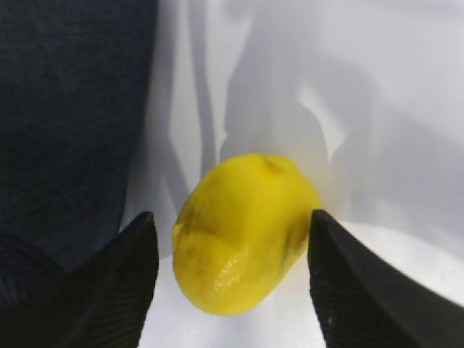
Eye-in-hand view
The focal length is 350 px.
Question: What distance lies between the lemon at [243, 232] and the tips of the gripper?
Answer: Around 0.2 inches.

